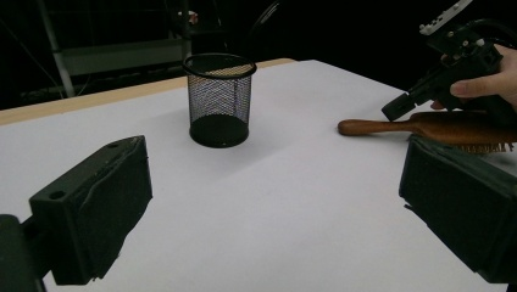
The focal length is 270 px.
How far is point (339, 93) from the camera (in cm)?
54.2
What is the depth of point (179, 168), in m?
0.306
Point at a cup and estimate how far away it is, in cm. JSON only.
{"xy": [228, 82], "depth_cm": 29.6}
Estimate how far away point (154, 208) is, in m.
0.255
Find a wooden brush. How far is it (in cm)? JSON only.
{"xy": [462, 129], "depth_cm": 36.6}
